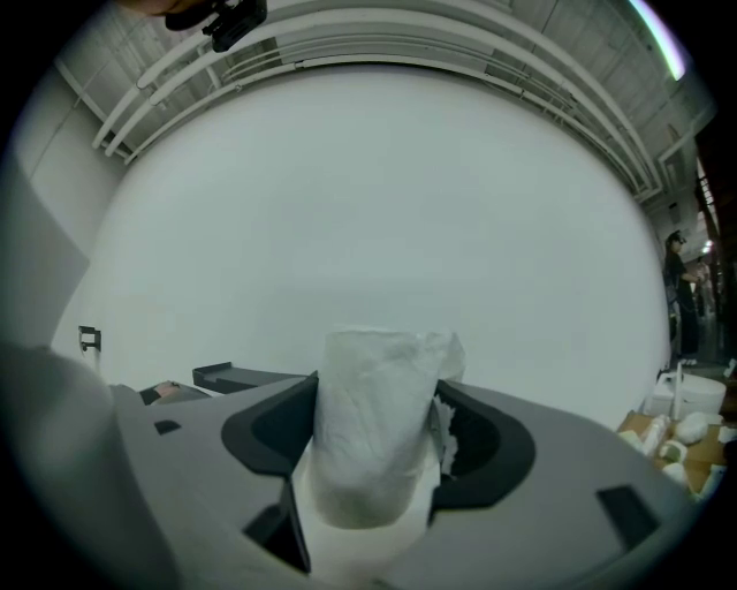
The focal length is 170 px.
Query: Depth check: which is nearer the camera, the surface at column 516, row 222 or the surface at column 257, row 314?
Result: the surface at column 257, row 314
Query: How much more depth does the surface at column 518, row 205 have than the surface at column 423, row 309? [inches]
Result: 1.8 inches
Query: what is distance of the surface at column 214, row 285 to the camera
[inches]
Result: 10.8 inches
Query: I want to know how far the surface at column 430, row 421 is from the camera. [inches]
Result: 3.5 inches
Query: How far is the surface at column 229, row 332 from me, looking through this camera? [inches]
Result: 10.1 inches
